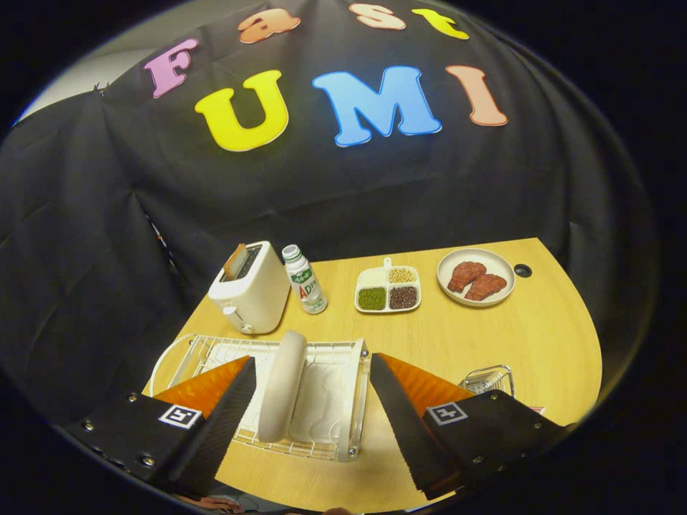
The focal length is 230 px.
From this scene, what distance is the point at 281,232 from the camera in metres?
0.82

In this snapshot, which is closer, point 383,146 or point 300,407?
point 300,407

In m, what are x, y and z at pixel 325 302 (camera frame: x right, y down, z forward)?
(-0.043, 0.127, 0.563)

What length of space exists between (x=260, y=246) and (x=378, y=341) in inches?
15.52

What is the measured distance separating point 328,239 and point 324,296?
0.33 meters

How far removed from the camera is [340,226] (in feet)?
2.65

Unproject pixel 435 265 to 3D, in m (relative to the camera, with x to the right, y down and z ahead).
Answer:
(0.263, 0.024, 0.633)

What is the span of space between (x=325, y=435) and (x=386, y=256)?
1.958ft

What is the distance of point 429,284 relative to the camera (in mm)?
577

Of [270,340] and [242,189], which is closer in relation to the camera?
[270,340]

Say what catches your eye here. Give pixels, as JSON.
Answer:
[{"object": "small wire basket", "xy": [488, 379]}, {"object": "white wire dish rack", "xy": [345, 400]}, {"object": "cream plate", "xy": [283, 386]}, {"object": "wooden tabletop", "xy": [532, 335]}]

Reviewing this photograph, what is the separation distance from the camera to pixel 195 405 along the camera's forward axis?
67 millimetres

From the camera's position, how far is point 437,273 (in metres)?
0.56

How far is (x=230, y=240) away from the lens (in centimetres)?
84.0

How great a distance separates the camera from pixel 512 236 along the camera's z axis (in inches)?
31.02

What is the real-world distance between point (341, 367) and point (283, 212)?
60.3 cm

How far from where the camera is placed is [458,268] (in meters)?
0.56

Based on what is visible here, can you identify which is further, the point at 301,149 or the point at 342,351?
the point at 301,149
